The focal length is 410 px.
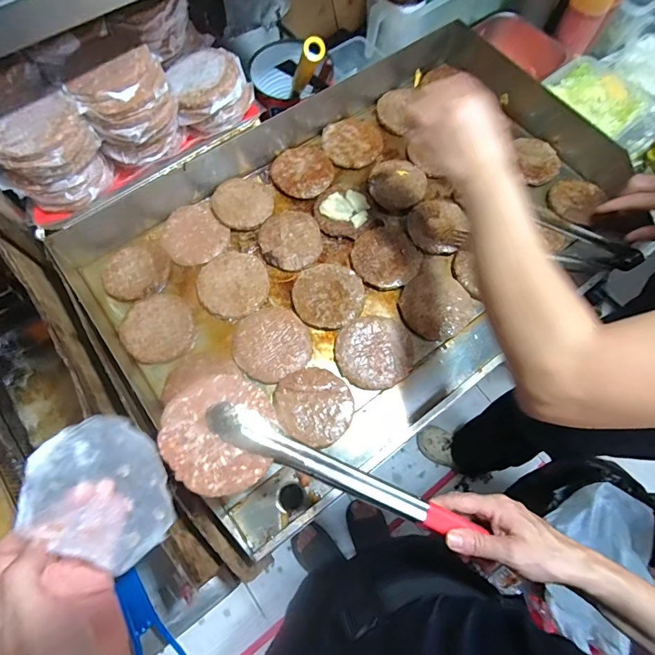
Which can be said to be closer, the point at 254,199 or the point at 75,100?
the point at 75,100

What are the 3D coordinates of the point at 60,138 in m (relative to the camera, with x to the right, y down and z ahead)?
(-0.293, -0.208, 0.451)

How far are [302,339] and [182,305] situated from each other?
0.17 meters

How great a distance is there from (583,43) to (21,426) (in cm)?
126.2

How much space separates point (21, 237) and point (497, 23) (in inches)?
38.14

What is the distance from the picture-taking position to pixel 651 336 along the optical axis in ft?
0.92

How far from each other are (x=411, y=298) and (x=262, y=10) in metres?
0.55

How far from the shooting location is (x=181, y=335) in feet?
1.80

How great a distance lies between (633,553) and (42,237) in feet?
3.45

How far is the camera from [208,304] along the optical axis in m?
0.56

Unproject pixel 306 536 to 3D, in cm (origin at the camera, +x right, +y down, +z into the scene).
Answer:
(-6.2, 61.4, 120.6)

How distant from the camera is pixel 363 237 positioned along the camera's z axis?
0.60m

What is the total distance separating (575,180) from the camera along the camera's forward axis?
644 mm

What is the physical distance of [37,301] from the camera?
49.6cm

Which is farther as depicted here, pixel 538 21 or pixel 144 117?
pixel 538 21

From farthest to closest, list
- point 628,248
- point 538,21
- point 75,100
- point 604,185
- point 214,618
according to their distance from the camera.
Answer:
point 214,618 > point 538,21 > point 604,185 > point 628,248 > point 75,100

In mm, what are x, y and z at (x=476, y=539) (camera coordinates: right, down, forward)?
(137, 195, 377)

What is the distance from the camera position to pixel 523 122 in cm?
68.8

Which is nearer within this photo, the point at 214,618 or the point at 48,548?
the point at 48,548

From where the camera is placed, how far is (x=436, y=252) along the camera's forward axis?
602mm

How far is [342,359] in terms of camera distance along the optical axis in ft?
1.79

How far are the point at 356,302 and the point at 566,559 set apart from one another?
356 mm

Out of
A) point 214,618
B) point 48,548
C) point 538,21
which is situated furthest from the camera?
point 214,618
